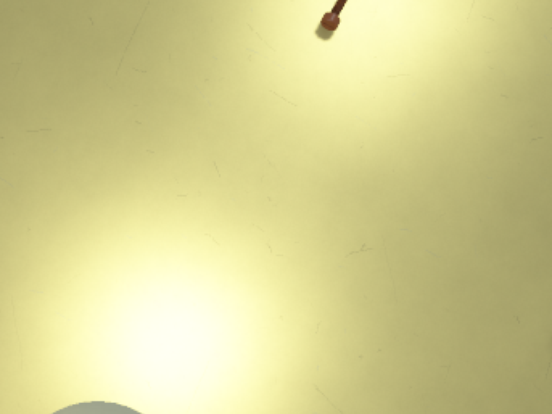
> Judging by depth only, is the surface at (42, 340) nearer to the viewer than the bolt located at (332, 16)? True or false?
True.
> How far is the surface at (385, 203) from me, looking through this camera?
0.246 m.
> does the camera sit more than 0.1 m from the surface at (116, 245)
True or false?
True.
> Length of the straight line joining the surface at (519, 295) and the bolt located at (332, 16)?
0.139 m.
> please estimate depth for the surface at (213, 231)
0.233 m.
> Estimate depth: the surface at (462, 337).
0.242 m.
